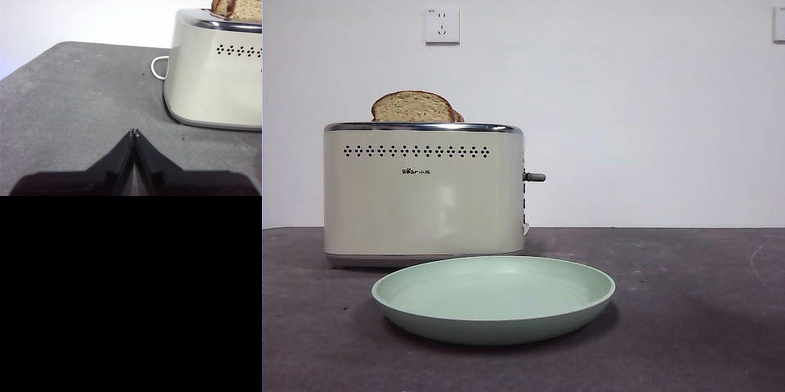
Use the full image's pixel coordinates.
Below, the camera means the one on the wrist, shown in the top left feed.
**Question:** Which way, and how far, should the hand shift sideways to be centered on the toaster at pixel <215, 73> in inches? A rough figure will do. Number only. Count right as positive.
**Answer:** +5

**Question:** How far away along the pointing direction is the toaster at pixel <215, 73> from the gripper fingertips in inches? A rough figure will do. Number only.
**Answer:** 6

